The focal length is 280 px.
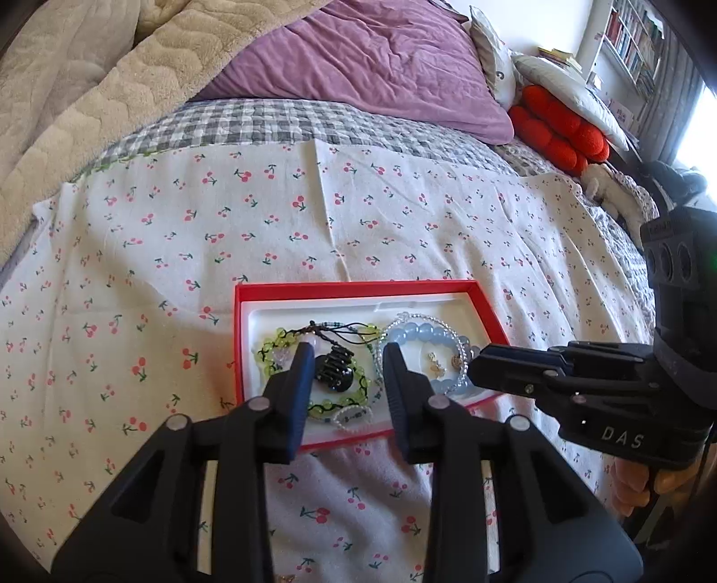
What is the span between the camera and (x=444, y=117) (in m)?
0.503

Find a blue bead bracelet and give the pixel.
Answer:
(417, 337)

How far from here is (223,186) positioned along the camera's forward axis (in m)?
0.245

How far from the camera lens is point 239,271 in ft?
0.680

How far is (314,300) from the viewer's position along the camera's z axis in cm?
17.0

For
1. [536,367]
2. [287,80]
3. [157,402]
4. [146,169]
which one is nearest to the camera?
[536,367]

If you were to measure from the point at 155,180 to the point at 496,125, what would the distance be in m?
0.735

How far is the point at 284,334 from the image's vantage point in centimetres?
15.3

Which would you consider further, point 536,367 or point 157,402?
point 157,402

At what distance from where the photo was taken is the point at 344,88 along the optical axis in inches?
16.94

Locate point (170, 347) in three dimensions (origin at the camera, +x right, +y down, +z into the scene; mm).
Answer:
(-116, 43, 152)

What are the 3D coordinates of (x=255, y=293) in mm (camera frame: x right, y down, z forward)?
(-53, 6, 154)

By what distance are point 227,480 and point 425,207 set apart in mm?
326

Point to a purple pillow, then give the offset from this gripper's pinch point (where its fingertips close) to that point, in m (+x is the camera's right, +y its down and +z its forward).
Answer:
(368, 63), offset (0.044, -0.476, 0.296)

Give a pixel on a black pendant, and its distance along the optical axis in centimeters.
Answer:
[334,366], 13.8 centimeters

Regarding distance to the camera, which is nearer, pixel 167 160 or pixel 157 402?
pixel 157 402

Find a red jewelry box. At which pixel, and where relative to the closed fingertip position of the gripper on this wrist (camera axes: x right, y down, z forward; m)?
(359, 287), offset (0.008, -0.031, 0.042)

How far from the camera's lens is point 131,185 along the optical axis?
0.702 ft

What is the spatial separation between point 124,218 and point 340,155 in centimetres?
24.2

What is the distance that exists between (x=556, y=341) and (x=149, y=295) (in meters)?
0.398

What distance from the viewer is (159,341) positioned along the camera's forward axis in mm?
154
